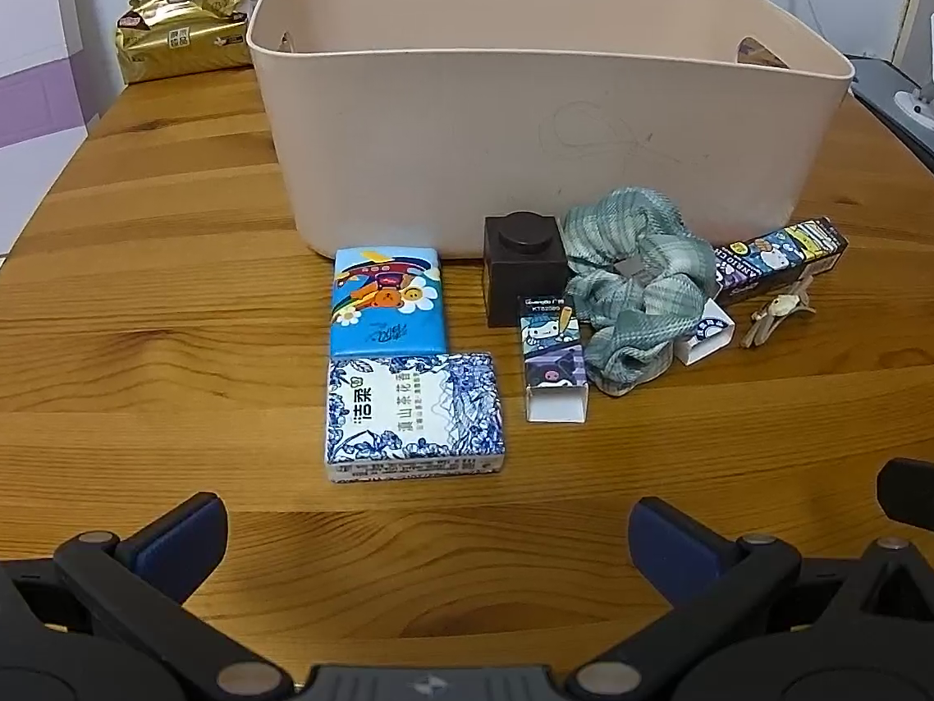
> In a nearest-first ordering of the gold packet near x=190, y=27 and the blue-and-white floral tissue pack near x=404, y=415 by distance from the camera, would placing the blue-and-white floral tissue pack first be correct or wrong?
correct
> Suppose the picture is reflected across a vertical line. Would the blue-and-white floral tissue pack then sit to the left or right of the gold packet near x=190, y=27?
left
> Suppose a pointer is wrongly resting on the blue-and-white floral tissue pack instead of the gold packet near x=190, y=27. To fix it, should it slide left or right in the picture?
left
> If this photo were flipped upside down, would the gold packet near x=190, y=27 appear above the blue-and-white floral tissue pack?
no
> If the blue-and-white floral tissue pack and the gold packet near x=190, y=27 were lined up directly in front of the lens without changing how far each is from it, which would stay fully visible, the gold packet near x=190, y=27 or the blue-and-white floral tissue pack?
the blue-and-white floral tissue pack
